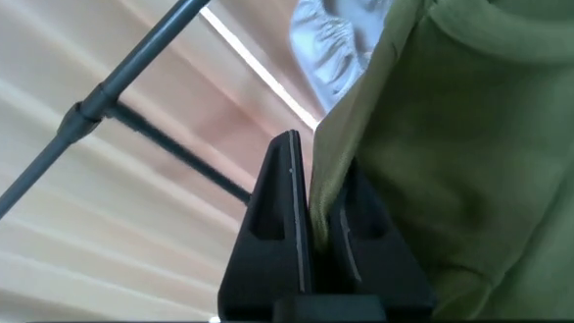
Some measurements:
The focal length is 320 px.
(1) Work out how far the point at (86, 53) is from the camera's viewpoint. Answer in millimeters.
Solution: 545mm
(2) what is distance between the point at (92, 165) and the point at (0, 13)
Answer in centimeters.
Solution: 31.8cm
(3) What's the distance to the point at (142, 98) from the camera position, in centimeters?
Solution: 61.3cm
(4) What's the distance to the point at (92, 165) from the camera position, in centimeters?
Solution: 69.3cm
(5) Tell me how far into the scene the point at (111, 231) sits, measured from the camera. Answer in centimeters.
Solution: 82.1cm
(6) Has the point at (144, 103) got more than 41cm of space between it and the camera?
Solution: yes
